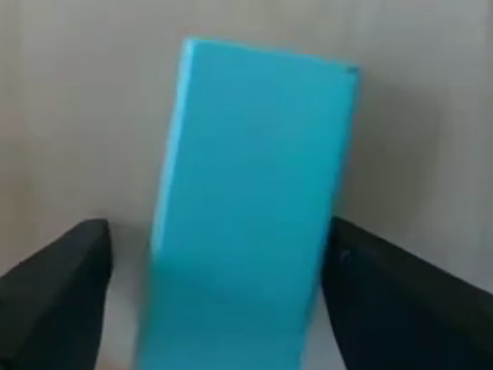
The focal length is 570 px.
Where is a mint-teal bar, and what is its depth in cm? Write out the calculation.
Location: (258, 138)
Edges: (157, 209), (324, 237)
Apparent size = √((324 − 157)² + (237 − 209)²) = 169 px
Actual size ≈ 2.7 cm
Distance = focal length × actual size / apparent size = 570 × 2.7 / 169 = 9.1 cm
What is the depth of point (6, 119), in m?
0.104
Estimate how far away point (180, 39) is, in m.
0.103
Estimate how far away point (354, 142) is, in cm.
10.7
